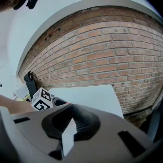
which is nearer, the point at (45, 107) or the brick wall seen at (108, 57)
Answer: The point at (45, 107) is the nearer one.
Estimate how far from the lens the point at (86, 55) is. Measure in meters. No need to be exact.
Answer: It's 0.36 m away.
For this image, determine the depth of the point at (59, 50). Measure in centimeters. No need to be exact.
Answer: The depth is 37 cm.
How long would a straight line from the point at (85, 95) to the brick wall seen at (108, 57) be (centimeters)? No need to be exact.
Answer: Somewhere around 35 cm.
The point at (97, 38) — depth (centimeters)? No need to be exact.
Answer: Roughly 28 cm from the viewpoint.
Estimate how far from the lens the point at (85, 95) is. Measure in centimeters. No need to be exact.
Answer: Estimated at 39 cm.
